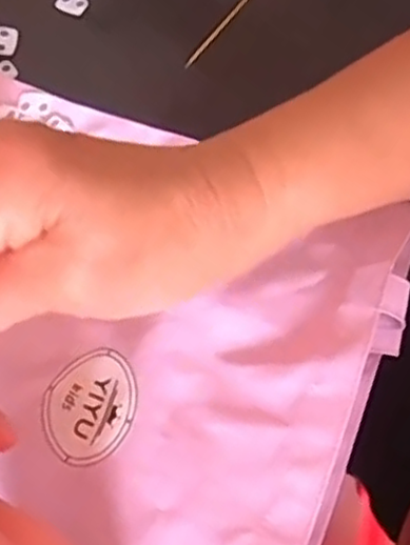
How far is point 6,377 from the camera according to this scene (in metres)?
0.34

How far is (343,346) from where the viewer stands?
0.30 metres

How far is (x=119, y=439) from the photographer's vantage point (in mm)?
309

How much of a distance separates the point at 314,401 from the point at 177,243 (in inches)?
4.07

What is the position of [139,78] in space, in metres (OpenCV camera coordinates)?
(-0.036, -0.107, 0.403)

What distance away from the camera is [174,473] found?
29.9 centimetres

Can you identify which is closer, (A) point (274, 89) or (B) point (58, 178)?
(B) point (58, 178)

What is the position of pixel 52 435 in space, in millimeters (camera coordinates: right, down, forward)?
(-65, 68, 328)

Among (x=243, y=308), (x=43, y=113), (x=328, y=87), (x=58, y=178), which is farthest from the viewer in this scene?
(x=43, y=113)

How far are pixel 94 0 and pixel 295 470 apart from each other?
285 millimetres

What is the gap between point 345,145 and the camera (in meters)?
0.26

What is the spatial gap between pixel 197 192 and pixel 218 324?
0.319 ft

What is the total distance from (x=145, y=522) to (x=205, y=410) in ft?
0.15

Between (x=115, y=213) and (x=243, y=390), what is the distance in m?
0.12

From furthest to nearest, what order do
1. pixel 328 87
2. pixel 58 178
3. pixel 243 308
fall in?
pixel 243 308 > pixel 328 87 > pixel 58 178

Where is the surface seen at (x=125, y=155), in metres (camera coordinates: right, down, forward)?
(-0.026, -0.038, 0.240)

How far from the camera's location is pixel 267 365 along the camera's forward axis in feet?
1.02

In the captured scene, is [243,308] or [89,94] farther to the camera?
[89,94]

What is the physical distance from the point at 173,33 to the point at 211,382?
0.674 ft

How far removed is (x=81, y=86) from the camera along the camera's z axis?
15.73 inches

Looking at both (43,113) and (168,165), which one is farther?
(43,113)

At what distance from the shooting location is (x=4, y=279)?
0.23 meters

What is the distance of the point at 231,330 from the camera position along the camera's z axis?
32.0 cm
